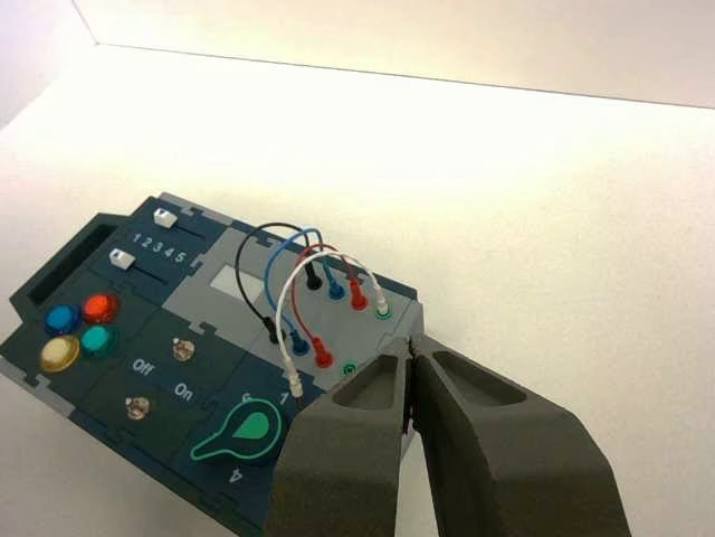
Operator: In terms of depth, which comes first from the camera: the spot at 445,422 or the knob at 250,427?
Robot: Closer: the spot at 445,422
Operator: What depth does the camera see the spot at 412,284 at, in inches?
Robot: It's 19.8 in away.
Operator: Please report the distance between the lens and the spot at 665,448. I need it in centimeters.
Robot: Looks like 37.8 cm.
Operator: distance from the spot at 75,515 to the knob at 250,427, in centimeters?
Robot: Straight line: 22.4 cm.
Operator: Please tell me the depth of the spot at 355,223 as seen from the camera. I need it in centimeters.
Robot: I'd say 56.3 cm.
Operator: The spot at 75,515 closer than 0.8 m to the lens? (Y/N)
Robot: Y.
